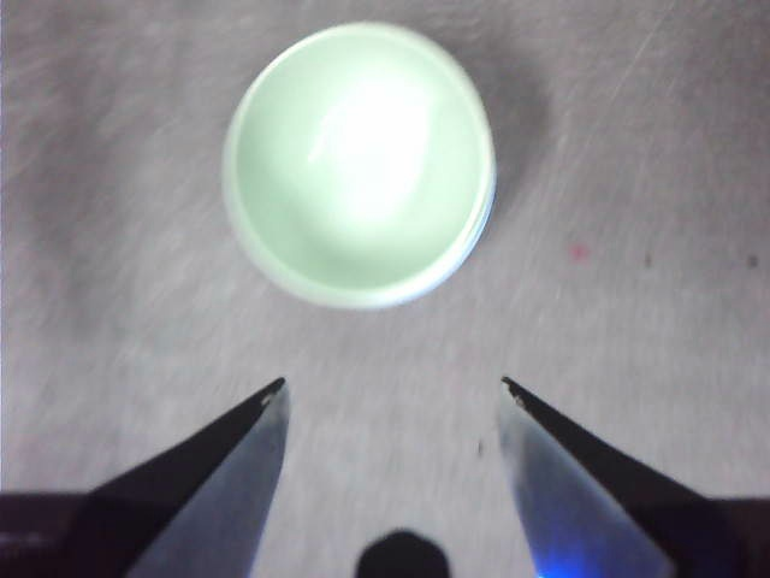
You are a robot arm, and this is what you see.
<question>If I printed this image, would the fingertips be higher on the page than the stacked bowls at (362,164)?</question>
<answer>No.</answer>
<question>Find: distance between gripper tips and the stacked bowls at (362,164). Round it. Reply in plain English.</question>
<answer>Close to 22 centimeters.</answer>
